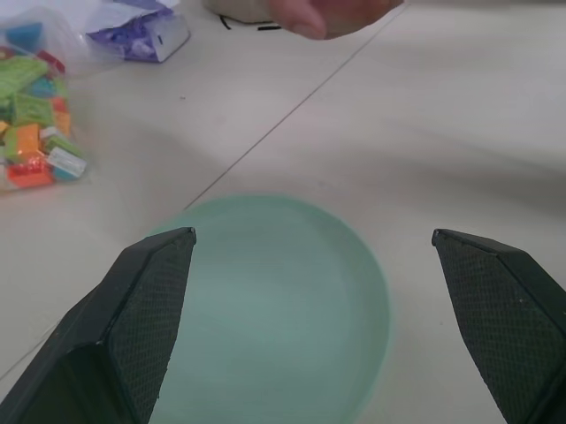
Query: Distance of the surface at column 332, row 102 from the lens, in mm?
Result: Around 410 mm.
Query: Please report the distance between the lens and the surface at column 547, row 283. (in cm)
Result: 6.8 cm or so.
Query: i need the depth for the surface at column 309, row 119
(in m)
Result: Approximately 0.389 m.
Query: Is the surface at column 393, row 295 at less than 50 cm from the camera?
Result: yep
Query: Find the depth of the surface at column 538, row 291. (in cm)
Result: The depth is 6.6 cm.
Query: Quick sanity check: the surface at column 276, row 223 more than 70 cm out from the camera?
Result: nope
